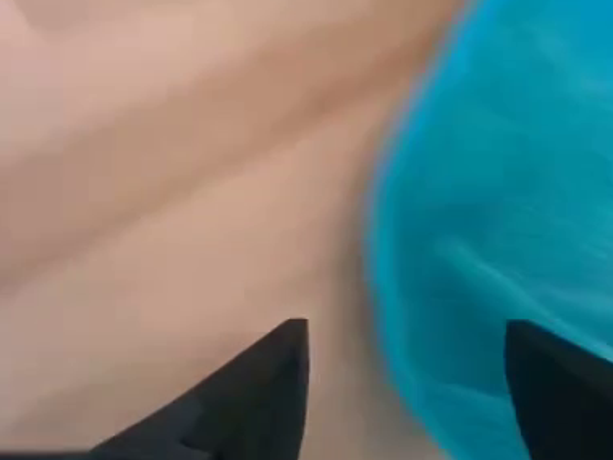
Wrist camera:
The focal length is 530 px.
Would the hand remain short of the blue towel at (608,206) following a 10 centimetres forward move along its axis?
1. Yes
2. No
2. No

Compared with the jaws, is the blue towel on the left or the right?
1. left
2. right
2. right

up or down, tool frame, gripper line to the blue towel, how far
Up 1.1 centimetres

